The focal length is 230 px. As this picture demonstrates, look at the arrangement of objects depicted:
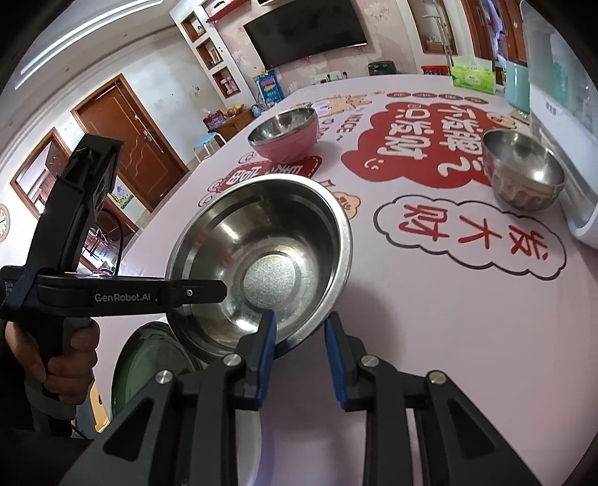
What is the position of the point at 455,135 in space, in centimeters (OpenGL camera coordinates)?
(24.9, 19.4, -26.4)

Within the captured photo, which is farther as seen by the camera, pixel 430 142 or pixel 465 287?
pixel 430 142

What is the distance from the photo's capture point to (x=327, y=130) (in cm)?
40.1

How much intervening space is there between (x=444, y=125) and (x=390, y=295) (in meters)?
0.34

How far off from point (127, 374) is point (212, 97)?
4283mm

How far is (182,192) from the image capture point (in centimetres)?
49.6

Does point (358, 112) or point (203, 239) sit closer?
point (203, 239)

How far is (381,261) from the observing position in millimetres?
195

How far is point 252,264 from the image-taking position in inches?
8.03

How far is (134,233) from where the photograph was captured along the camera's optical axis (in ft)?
8.76

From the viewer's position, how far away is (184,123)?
287.3cm

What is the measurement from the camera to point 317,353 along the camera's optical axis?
16.7cm

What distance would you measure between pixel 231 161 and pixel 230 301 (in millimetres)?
403

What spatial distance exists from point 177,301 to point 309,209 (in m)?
0.12

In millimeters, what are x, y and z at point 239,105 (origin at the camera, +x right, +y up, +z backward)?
(-712, 1774, -2176)

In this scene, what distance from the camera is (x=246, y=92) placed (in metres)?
2.09

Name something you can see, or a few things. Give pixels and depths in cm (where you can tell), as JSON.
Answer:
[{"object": "steel bowl", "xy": [262, 258], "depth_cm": 20.3}, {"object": "green plate", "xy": [150, 359]}, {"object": "ribbed bowl", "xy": [523, 172]}]

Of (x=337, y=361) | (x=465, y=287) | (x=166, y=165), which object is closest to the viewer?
(x=337, y=361)
